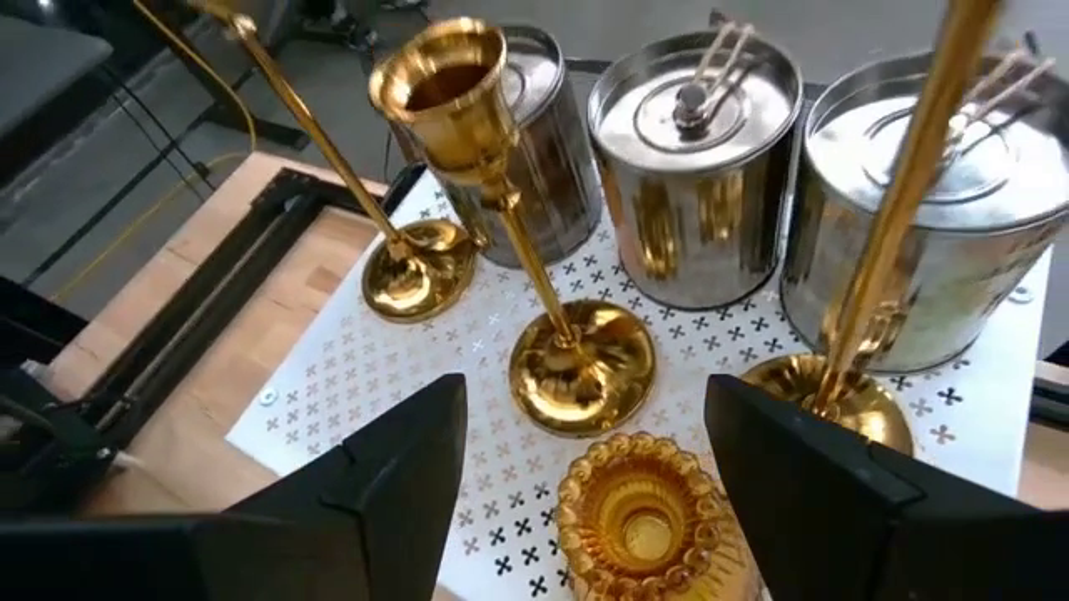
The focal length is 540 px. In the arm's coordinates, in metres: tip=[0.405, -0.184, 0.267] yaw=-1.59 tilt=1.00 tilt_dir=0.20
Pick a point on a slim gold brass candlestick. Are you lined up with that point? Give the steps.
Slim gold brass candlestick: at (580, 366)
Going straight down, the gripper lands at: (670, 524)
Error right in the image ~ -0.027 m
Error up in the image ~ 0.061 m
Image right, in the arm's axes = (cos(yaw), sin(yaw)) = (cos(-1.59), sin(-1.59)) = (-0.019, -1.000)
Image up, in the arm's axes = (-sin(yaw), cos(yaw)) = (1.000, -0.019)
Move = error right * image right + error up * image up = -0.027 * (-0.019, -1.000) + 0.061 * (1.000, -0.019) = (0.062, 0.026) m
Goal = tip + move = (0.405, -0.184) + (0.062, 0.026) = (0.467, -0.158) m
Length of the move = sqrt(0.062**2 + 0.026**2) = 0.067 m
Lined up (within 0.02 m)? 0.067 >= 0.02, so no
